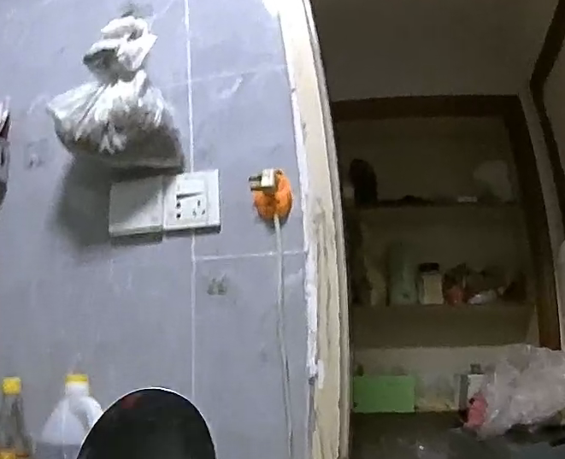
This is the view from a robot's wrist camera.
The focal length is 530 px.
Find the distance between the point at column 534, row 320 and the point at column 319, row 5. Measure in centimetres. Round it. Straight line: 135 centimetres.
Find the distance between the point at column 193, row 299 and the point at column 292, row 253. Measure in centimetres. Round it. Straight line: 15 centimetres.
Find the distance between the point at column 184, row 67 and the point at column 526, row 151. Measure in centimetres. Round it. Straight line: 160 centimetres.
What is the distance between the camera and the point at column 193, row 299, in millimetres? Estimated at 720 millimetres.
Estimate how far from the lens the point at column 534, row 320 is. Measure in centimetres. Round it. Maybe 184 centimetres.
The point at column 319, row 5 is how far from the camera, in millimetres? 1779 millimetres or so.
